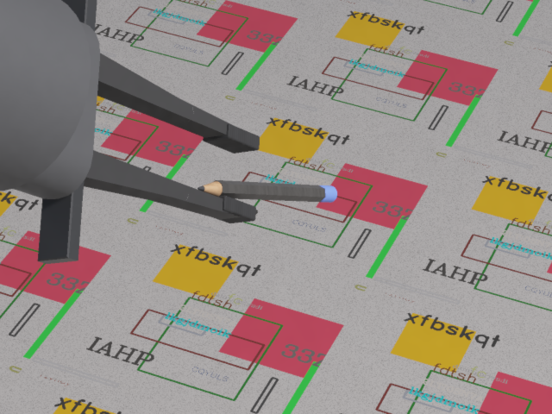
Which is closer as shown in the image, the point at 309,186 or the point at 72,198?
the point at 72,198

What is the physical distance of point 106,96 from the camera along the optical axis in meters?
0.722

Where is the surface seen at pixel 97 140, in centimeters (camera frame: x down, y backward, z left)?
(-8.1, -235.9, 21.6)

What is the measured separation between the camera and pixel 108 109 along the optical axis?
2.412 metres

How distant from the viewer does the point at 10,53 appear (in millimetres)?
623

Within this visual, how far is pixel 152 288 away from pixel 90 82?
146.4 centimetres

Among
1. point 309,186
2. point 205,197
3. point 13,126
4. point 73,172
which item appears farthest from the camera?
point 309,186

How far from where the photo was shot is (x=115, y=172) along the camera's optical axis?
706mm

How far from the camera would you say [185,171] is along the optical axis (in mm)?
2316

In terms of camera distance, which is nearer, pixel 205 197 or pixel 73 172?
pixel 73 172

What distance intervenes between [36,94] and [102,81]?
73 mm

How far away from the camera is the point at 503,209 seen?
228.2 centimetres

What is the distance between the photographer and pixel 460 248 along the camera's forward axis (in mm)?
2220

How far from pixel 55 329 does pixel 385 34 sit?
2.358ft

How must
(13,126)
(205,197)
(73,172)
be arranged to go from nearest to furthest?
(13,126) < (73,172) < (205,197)

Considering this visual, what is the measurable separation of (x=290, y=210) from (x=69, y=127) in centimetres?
161.7

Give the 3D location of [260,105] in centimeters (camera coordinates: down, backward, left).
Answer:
(-12.6, -243.2, 1.9)

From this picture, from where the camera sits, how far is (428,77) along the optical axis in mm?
2499

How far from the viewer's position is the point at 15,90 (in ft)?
2.055

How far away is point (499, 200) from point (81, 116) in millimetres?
1650

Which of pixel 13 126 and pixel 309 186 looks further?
pixel 309 186

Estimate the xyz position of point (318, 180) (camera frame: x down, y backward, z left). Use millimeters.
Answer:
(-31, -2312, -50)

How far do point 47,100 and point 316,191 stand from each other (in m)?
0.204
